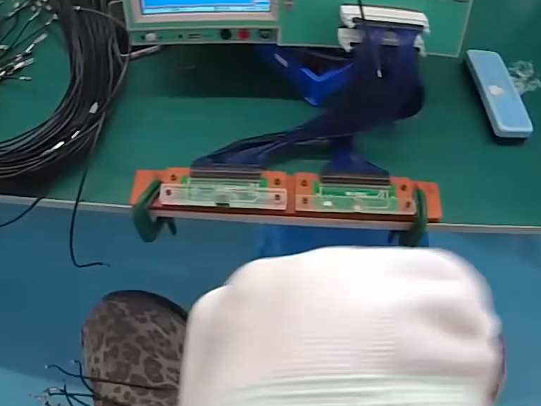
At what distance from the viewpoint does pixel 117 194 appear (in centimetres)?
50.0

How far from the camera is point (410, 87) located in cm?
45.9

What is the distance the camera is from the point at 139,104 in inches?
22.23

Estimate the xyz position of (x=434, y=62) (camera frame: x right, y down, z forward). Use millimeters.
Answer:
(250, -206, 596)

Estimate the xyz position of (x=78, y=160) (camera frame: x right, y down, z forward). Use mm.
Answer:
(-231, -50, 487)

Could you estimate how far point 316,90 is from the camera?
53.2 centimetres

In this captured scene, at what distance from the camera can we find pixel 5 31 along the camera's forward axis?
624mm

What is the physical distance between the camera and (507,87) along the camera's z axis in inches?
22.24

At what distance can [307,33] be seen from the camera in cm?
48.6

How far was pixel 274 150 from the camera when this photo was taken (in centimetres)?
50.9

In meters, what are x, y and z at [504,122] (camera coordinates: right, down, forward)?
(0.324, -0.105, 0.530)

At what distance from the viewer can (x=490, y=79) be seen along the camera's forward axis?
57.0 cm
